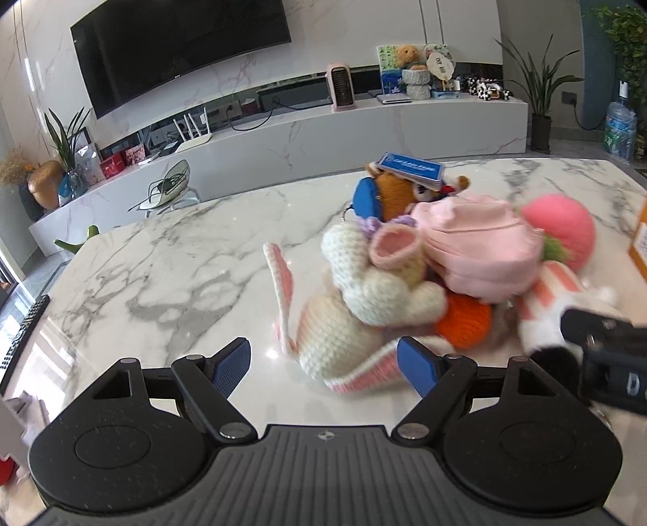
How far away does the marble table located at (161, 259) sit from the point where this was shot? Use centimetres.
37.2 cm
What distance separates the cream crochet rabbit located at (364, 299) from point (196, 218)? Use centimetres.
36.9 cm
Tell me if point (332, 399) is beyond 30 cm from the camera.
No
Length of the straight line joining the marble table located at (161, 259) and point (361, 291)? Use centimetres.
32.4 cm
